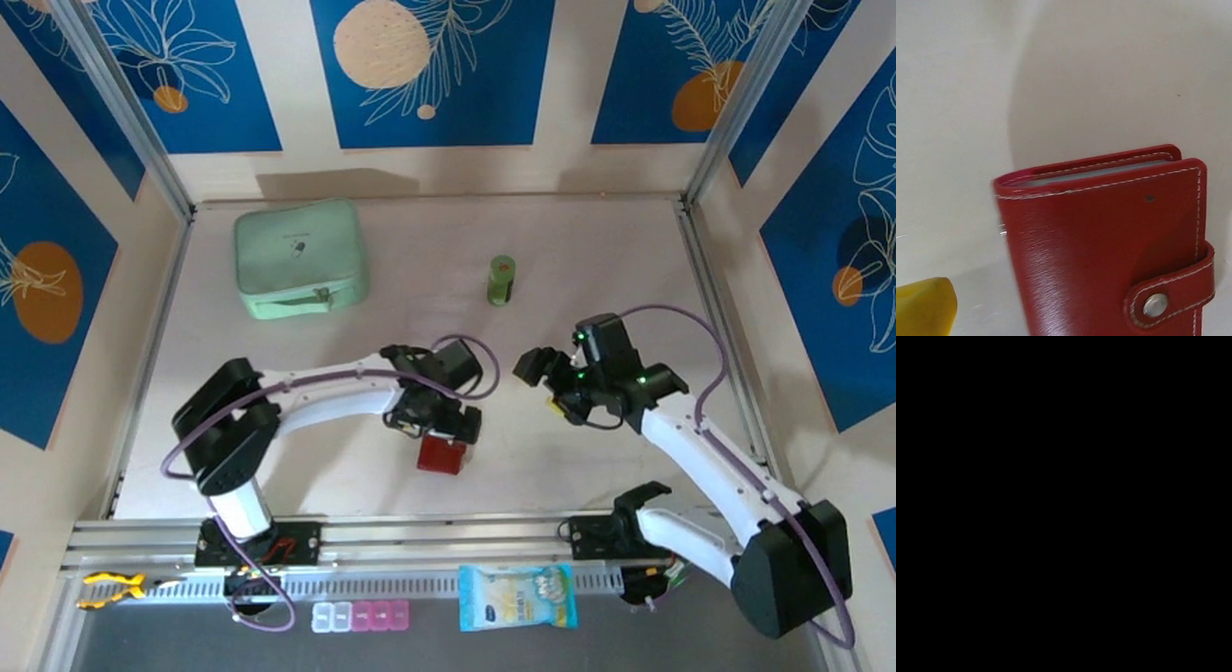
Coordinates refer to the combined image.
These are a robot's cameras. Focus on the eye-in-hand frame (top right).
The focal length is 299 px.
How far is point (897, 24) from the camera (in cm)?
9.4
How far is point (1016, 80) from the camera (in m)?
0.104
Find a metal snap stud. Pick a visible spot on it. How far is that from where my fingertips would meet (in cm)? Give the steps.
Where the fingertips would meet: at (1101, 292), depth ≈ 9.4 cm
Metal snap stud: at (1155, 305), depth ≈ 11.0 cm
Ahead = object depth - fingertip depth = 11.0 - 9.4 = 1.6 cm
Right of the fingertips ≈ 2.0 cm
Down from the fingertips ≈ 1.1 cm
Straight-line distance = √(ahead² + right² + down²) = √(1.6² + 2.0² + 1.1²) = 2.8 cm
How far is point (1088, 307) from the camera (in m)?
0.108
